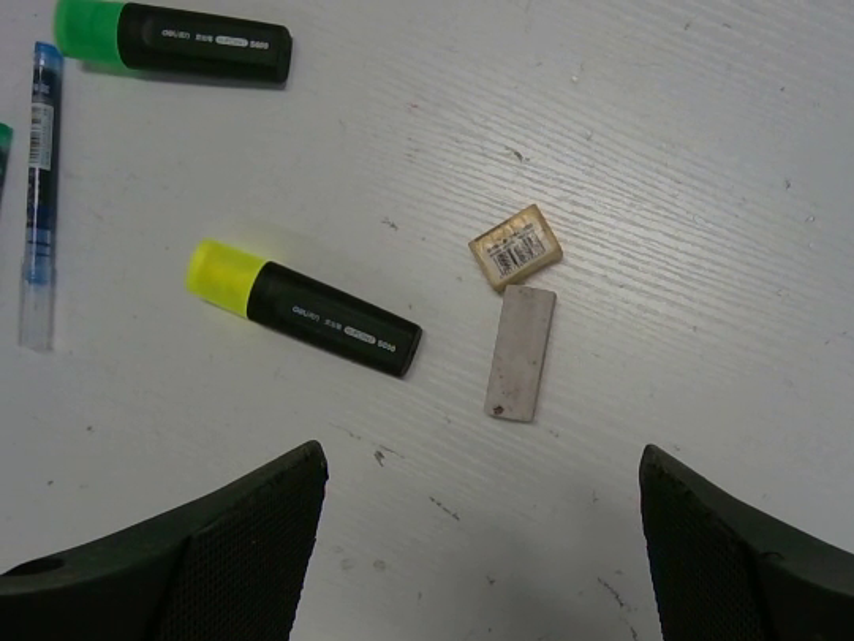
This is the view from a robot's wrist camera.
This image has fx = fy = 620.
### Planning a pinch grasp on the cream eraser @ 522,246: how wide is it?
A. 4.3 inches B. 1.2 inches C. 1.9 inches D. 2.8 inches
B

### So how far away from us is the cream eraser @ 522,246 in this picture?
A. 15.3 inches B. 9.8 inches C. 6.3 inches
B

